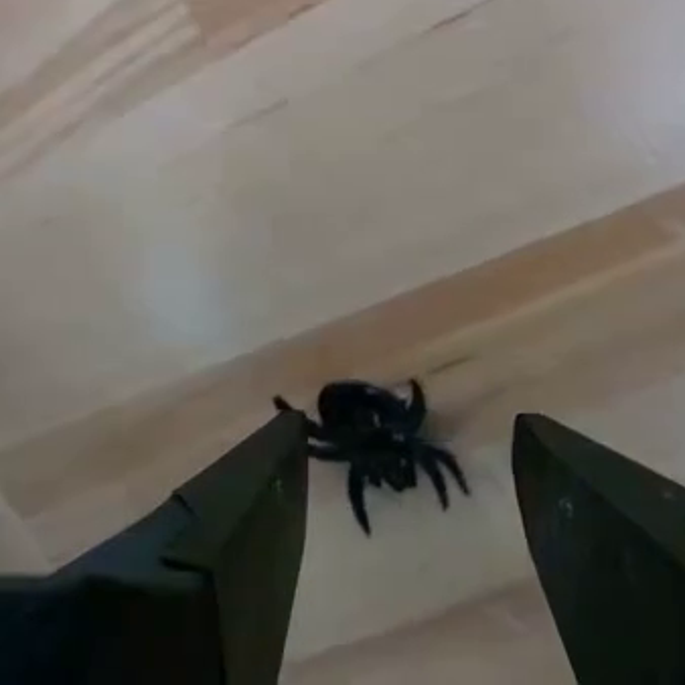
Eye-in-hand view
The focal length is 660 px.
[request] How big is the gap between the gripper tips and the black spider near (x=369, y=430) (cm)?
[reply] Around 0.8cm, I'd say.
